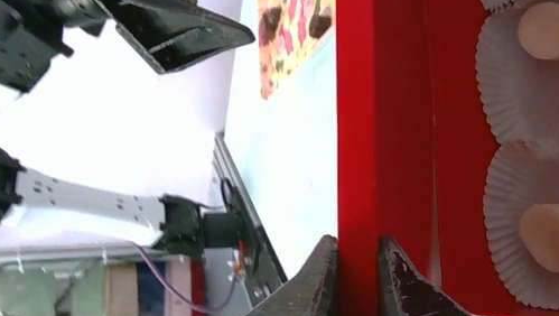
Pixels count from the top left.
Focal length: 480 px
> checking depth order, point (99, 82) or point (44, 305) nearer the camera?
point (99, 82)
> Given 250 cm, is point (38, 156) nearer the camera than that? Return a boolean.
True
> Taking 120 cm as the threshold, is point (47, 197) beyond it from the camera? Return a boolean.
False
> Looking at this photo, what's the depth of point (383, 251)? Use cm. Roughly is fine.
12
